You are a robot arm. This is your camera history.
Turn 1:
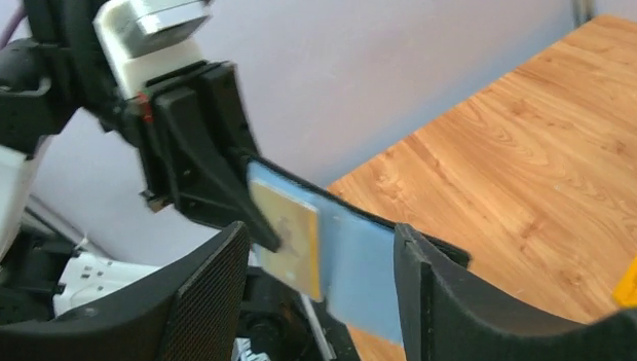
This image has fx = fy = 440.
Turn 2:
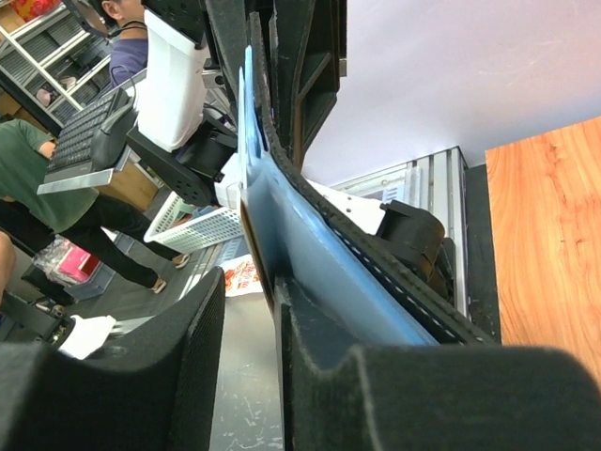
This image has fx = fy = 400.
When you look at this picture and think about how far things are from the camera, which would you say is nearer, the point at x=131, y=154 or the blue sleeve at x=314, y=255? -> The blue sleeve at x=314, y=255.
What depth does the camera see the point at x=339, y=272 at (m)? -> 0.096m.
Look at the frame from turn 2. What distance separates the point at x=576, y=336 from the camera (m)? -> 0.413m.
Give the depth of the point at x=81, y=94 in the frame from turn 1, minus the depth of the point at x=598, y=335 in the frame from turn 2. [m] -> -0.071m.
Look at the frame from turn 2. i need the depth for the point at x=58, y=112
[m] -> 3.750m.
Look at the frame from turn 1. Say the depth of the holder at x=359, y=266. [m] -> 0.269m.
